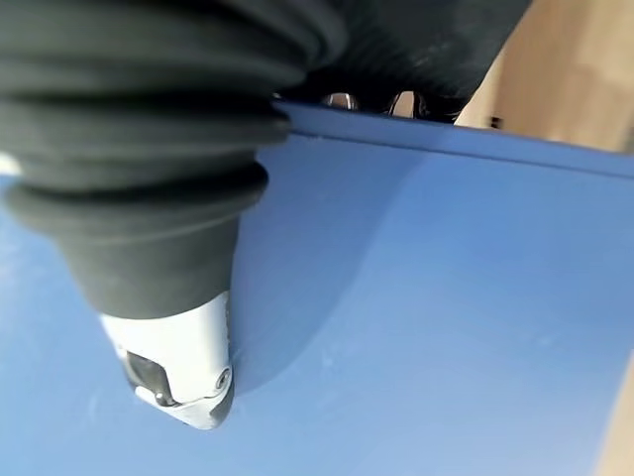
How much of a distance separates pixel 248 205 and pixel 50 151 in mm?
48

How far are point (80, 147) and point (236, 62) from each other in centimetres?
3.6

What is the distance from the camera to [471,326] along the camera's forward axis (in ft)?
0.374

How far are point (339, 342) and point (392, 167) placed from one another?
7.5 centimetres

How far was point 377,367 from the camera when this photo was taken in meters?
0.137

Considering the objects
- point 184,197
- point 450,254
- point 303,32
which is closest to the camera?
point 303,32

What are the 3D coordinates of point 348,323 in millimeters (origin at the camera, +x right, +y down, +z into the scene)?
(20, 30, 134)

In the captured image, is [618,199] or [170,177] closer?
[170,177]

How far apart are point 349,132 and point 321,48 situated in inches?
1.48

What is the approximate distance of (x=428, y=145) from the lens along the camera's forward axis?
9.8 centimetres

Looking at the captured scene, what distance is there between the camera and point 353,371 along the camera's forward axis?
0.450 ft

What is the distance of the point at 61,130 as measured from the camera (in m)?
0.061

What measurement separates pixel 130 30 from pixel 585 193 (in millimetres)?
163

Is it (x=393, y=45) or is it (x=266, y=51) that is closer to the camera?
(x=266, y=51)

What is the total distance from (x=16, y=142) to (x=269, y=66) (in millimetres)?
54

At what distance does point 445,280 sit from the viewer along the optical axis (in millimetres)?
115

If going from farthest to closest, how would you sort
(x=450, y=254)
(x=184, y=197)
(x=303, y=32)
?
(x=450, y=254), (x=184, y=197), (x=303, y=32)

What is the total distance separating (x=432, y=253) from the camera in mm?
117

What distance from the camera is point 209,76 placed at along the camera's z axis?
0.055 meters

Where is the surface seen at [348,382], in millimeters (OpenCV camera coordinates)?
(21, 57, 138)

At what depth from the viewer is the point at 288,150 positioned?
0.112 m

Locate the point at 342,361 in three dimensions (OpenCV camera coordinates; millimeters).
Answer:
(18, 47, 136)
